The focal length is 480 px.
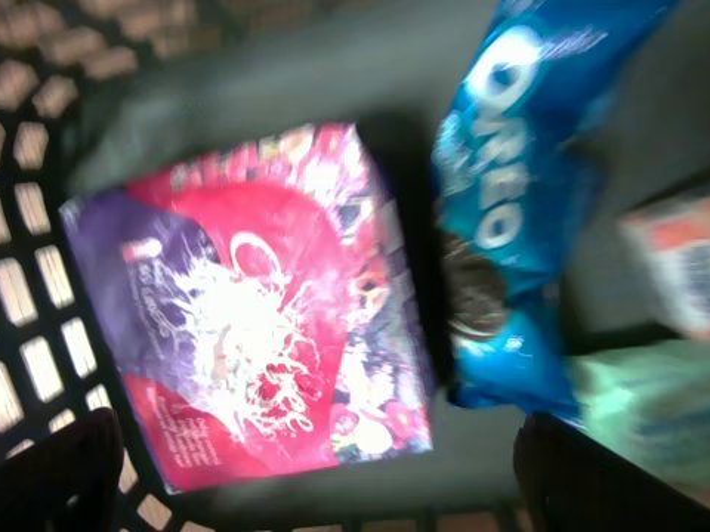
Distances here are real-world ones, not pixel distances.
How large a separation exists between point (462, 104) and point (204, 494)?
22.8 centimetres

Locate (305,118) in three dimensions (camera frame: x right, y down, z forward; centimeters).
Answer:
(-2.2, -6.4, 20.8)

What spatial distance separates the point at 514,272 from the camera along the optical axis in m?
0.18

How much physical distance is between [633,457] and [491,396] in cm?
6.1

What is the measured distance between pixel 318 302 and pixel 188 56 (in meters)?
0.12

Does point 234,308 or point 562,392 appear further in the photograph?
point 562,392

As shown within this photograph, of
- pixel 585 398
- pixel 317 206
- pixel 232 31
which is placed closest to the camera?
pixel 317 206

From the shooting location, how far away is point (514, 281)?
18.3 cm

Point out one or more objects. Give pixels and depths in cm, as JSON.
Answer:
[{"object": "pale green packet", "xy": [667, 414], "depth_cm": 19.8}, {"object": "red-and-purple packet", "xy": [261, 302], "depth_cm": 16.6}, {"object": "blue Oreo pack", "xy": [512, 194], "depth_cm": 18.1}]

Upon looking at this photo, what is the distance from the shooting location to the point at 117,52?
0.17 metres

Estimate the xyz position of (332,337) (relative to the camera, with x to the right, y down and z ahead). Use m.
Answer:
(-0.008, 0.025, 0.169)

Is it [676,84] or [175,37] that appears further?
[676,84]

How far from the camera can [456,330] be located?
7.81 inches

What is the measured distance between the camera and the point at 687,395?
0.647 feet

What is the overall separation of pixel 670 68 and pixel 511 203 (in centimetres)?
8.5

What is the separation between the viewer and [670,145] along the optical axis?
0.20 meters

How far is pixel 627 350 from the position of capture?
208 millimetres

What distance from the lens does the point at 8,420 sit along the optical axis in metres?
0.17
